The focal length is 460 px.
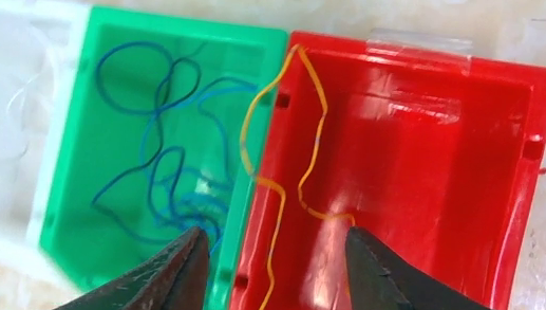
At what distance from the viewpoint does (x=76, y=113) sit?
0.260 m

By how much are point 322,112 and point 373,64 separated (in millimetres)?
46

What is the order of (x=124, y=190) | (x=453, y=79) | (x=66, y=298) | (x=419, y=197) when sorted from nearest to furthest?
(x=453, y=79), (x=419, y=197), (x=124, y=190), (x=66, y=298)

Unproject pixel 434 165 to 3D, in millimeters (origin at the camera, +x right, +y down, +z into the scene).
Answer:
(96, 6, 268)

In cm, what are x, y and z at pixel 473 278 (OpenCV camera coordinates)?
(9.8, 6.0, 21.5)

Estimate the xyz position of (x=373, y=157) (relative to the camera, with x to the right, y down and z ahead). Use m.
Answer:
(0.062, 0.001, 0.279)

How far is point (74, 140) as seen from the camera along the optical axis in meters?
0.259

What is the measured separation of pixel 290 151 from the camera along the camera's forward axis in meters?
0.226

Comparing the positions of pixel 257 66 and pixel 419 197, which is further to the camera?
pixel 419 197

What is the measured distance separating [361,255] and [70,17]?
23.1cm

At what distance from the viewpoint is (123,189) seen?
302 mm

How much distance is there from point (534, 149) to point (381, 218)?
108 mm

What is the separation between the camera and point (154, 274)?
0.098m

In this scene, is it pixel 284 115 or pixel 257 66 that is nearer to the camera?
pixel 284 115

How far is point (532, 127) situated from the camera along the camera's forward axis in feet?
0.604

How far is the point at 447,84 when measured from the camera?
0.211m

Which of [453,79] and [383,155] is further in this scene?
[383,155]

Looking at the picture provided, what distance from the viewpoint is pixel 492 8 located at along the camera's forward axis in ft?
0.872

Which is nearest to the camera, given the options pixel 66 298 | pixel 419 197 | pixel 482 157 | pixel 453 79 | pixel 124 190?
pixel 453 79

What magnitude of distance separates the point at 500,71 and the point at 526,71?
10mm

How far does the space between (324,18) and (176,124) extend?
12.2 cm

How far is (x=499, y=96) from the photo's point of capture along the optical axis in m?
0.199

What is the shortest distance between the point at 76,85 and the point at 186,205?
0.105 meters
